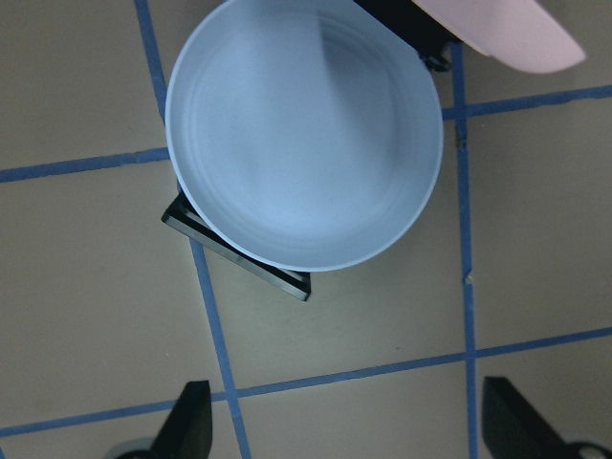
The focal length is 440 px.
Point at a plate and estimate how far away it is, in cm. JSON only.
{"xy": [304, 115], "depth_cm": 35.0}
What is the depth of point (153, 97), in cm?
35.1
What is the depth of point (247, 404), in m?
0.443
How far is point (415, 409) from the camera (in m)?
0.463
